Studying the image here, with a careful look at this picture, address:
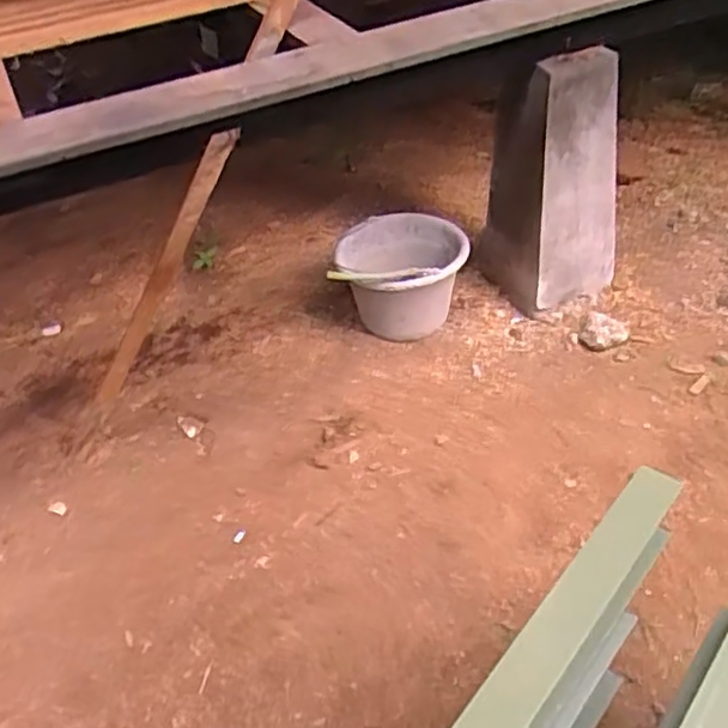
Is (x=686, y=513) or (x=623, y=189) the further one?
(x=623, y=189)

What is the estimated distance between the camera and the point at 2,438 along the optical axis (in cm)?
161.7

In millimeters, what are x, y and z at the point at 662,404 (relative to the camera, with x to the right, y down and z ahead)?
(611, 82, 1566)

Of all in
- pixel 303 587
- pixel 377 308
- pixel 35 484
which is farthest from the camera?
pixel 377 308

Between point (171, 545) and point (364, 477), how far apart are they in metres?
0.370

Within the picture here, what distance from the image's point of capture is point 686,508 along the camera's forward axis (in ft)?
4.426

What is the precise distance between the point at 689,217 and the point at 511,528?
50.20 inches

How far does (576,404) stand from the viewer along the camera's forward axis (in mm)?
1574

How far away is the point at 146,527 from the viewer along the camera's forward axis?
137.3 centimetres

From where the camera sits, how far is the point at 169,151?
1.106 metres

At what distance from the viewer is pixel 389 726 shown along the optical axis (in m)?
1.079

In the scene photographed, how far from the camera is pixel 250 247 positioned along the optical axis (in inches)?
81.83

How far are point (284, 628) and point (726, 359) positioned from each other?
1.110m

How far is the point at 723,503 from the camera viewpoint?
133.8cm

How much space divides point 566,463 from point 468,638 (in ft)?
1.361

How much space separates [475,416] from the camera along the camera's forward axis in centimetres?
156.8

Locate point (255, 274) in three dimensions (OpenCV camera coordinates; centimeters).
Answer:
(-28.5, -23.4, 201.1)

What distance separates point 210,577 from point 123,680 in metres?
0.206

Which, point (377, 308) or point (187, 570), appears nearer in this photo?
point (187, 570)

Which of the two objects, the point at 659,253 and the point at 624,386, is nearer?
the point at 624,386

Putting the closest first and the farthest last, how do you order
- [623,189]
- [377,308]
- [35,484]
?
[35,484] < [377,308] < [623,189]

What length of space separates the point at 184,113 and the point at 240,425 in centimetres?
74.3

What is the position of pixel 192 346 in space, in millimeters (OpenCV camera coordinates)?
(-396, -40, 1763)
